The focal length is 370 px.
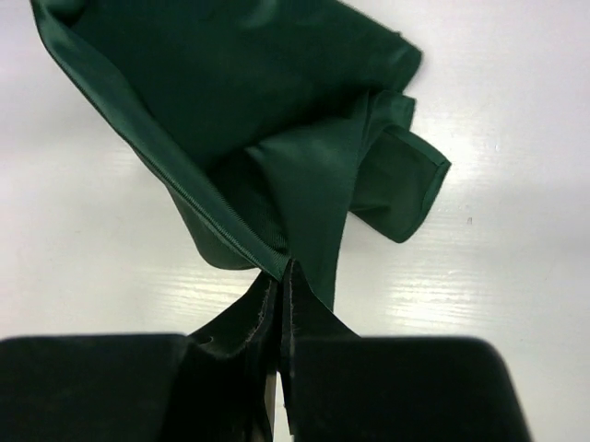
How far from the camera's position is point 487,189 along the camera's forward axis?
0.26 m

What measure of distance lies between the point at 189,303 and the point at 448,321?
0.21m

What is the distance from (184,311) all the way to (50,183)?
0.16 m

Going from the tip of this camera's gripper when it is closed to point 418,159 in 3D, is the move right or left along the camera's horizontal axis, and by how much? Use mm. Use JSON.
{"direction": "right", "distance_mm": 93}

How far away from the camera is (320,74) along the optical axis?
0.26 meters

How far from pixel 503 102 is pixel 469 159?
4.6 cm

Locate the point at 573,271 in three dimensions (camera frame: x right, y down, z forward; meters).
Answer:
(0.201, 0.035, 0.262)

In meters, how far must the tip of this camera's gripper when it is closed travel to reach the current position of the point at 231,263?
0.15

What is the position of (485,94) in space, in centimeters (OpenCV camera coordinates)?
(13.4, -9.2, 25.8)

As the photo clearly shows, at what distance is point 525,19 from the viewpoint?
249 mm

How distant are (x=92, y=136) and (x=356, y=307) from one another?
0.836 feet

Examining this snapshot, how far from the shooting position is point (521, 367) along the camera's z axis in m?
0.27

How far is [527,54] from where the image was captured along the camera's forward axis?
9.89 inches

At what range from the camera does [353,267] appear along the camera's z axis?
0.28m

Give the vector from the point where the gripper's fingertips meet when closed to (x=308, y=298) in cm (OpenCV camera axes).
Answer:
(0.8, 0.2, -4.7)

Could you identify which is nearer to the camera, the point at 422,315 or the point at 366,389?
the point at 366,389

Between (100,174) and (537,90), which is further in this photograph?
(100,174)

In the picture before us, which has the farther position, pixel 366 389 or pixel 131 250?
pixel 131 250

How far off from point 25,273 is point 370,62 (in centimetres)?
33.7

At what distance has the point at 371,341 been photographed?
3.4 centimetres

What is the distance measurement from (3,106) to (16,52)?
0.149ft

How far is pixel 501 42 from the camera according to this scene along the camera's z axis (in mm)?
253

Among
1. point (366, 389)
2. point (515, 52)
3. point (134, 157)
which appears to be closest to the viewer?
point (366, 389)

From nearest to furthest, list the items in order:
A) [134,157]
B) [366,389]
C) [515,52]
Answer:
[366,389], [515,52], [134,157]

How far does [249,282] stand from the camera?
0.29 meters

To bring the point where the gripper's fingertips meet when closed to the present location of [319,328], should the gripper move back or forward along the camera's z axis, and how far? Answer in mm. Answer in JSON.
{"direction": "back", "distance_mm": 67}

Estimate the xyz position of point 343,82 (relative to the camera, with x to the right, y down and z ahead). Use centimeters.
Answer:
(3.4, -10.3, 26.6)
